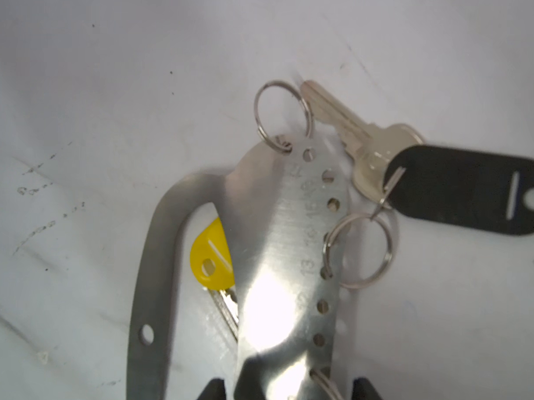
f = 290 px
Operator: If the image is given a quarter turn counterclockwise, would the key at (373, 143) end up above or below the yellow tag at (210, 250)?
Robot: above
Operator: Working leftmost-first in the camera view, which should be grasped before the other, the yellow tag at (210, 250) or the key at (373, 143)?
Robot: the yellow tag
